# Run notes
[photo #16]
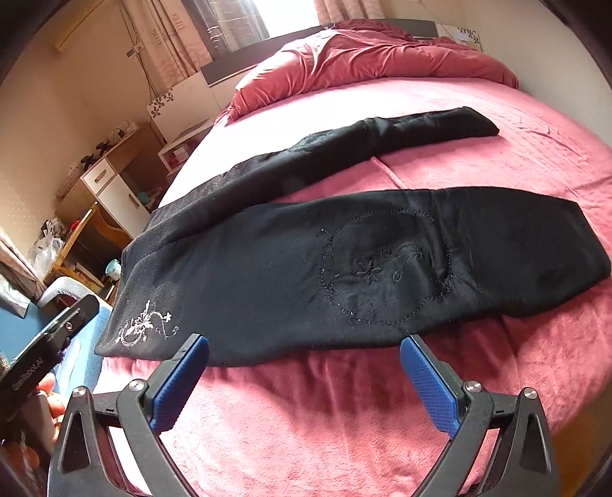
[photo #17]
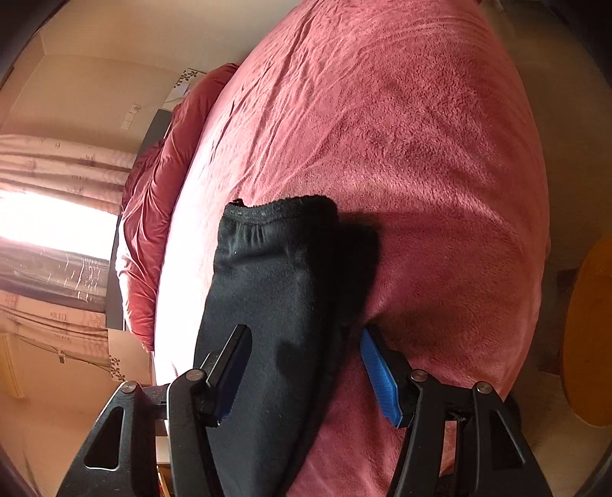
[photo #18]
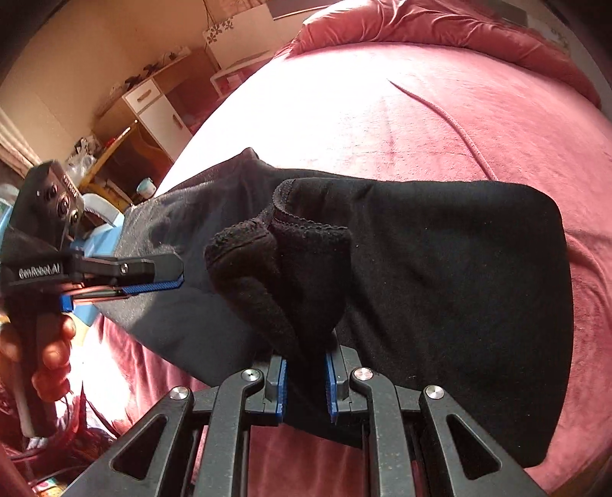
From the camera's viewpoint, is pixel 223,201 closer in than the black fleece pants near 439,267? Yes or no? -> no
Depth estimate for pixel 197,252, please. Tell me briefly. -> The depth is 0.213m.
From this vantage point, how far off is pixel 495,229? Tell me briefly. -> I'd estimate 0.139m.
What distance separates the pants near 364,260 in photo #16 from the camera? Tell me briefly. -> Approximately 0.258m.
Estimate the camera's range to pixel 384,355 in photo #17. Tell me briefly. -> Its depth is about 0.095m.
